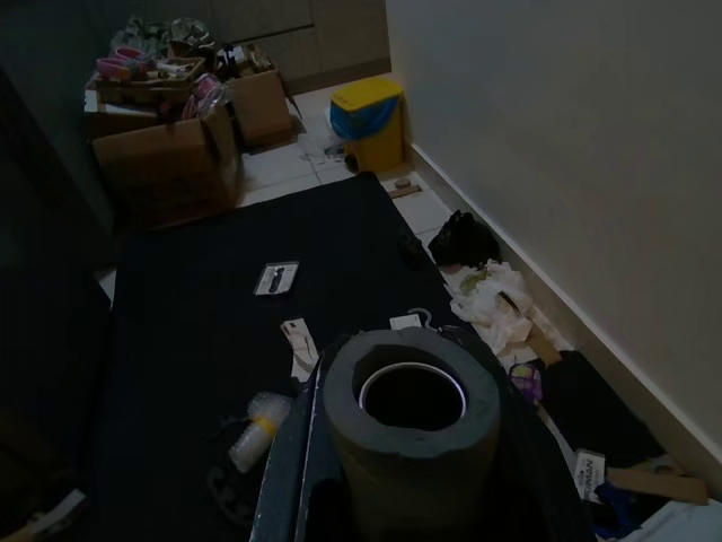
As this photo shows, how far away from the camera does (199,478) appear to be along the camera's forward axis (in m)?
0.87

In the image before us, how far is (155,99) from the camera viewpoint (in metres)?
1.48

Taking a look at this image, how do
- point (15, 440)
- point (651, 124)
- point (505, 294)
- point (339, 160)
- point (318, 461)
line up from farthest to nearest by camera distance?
point (339, 160) → point (505, 294) → point (15, 440) → point (651, 124) → point (318, 461)

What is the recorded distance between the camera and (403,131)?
1637 mm

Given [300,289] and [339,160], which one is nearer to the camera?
[300,289]

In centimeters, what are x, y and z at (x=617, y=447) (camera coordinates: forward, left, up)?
(79.5, -43.9, -31.6)

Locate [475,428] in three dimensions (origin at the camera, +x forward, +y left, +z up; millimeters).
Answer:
(64, -15, -23)

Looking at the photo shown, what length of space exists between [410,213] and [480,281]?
0.42 m

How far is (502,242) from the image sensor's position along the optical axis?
1154 millimetres

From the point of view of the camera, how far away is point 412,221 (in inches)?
55.89

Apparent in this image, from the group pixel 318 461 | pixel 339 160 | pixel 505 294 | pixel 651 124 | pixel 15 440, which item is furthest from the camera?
pixel 339 160

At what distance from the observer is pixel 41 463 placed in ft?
2.83

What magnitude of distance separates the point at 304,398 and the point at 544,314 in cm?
106.6

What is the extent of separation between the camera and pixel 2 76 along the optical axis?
3.590 ft

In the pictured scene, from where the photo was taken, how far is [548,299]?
1015mm

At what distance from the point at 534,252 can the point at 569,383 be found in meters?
0.30

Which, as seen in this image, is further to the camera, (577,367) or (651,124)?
(577,367)

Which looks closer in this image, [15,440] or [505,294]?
[15,440]

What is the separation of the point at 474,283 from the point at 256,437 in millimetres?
610

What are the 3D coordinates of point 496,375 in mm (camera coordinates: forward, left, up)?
(78, -22, -19)

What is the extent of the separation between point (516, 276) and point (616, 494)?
19.23 inches

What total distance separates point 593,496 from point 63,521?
0.92 meters

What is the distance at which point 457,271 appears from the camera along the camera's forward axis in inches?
47.59
